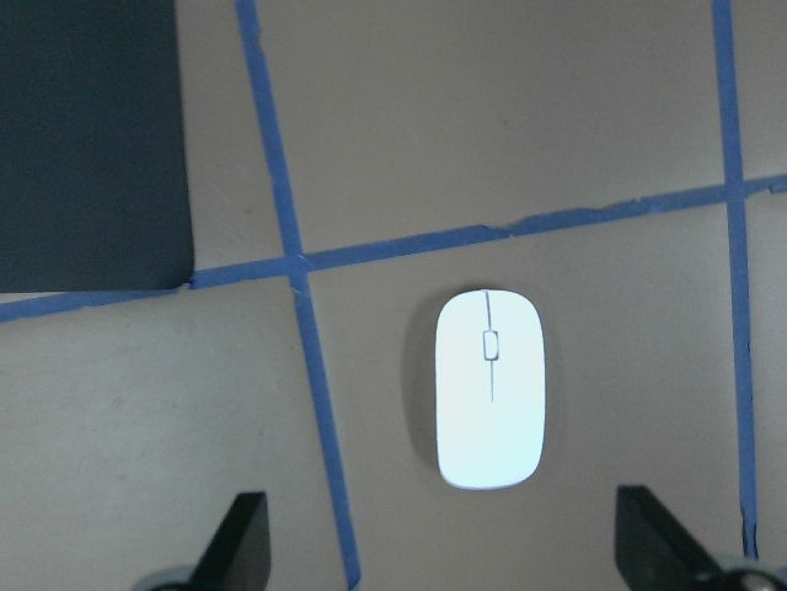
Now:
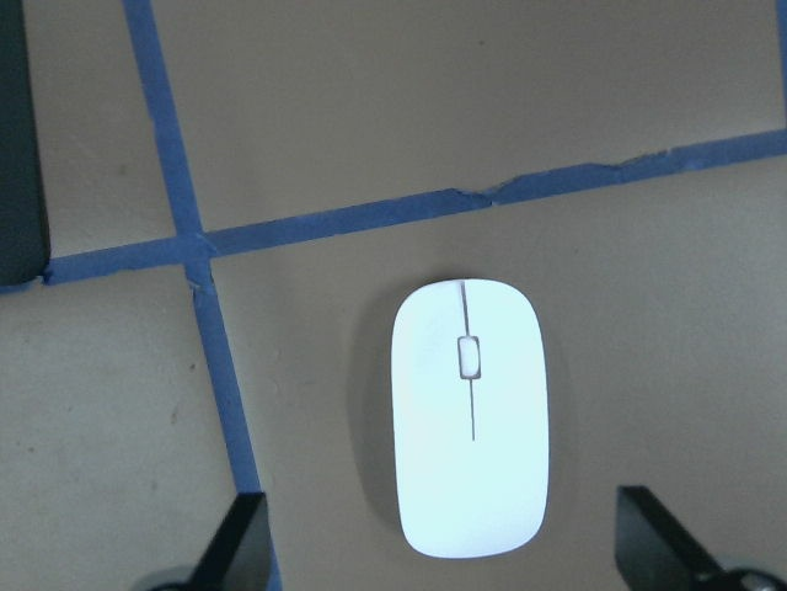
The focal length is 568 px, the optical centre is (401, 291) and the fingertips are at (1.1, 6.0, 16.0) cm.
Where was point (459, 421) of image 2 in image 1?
[483, 389]
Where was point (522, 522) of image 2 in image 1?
[525, 462]
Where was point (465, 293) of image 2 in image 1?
[488, 300]
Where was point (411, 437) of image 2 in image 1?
[449, 399]
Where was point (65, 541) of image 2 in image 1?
[197, 469]
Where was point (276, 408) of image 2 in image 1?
[350, 378]
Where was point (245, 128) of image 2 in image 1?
[336, 182]
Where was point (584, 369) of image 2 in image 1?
[572, 355]
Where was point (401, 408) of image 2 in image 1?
[442, 379]
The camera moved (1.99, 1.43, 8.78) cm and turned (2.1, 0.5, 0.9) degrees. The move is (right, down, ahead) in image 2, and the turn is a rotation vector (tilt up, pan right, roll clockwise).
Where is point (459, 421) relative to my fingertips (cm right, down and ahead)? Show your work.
Match in image 1: (483, 389)
Lens distortion: small
Corrected for the turn = (483, 389) rotated by (-2.1, -0.5, -0.9) degrees = (480, 409)
Shift in x = 480 − 459 = 21 px
Pixels from centre = 480 − 401 = 79 px
Depth = (focal length × move right − pixels from centre × move ahead) / shift = (568 × 1.99 − 79 × 8.78) / 21 = (1130.32 − 693.62) / 21 = 436.7 / 21 = 20.8 cm
Right of the camera = (x − centre x) × depth / focal length = (459 − 401) × 20.8 / 568 = 2.1 cm
Down from the camera = (y − centre y) × depth / focal length = (421 − 291) × 20.8 / 568 = 4.8 cm
From the fingertips = (right, down, depth) − fingertips = (2.1, 4.8, 20.8) − (1.1, 6.0, 16.0) = (1.0, -1.2, 4.8) cm
Between the fingers? no
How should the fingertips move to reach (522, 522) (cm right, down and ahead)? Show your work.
Match in image 1: (525, 462)
Lens distortion: small
Corrected for the turn = (525, 462) rotated by (-2.1, -0.5, -0.9) degrees = (524, 483)
Shift in y = 483 − 522 = -39 px
Pixels from centre = 483 − 291 = 192 px
Depth = (focal length × move down − pixels from centre × move ahead) / shift = (568 × 1.43 − 192 × 8.78) / (-39) = (812.24 − 1685.76) / (-39) = -873.52 / (-39) = 22.4 cm
Right of the camera = (x − centre x) × depth / focal length = (522 − 401) × 22.4 / 568 = 4.8 cm
Down from the camera = (y − centre y) × depth / focal length = (522 − 291) × 22.4 / 568 = 9.1 cm
From the fingertips = (right, down, depth) − fingertips = (4.8, 9.1, 22.4) − (1.1, 6.0, 16.0) = (3.7, 3.1, 6.4) cm
Between the fingers? no
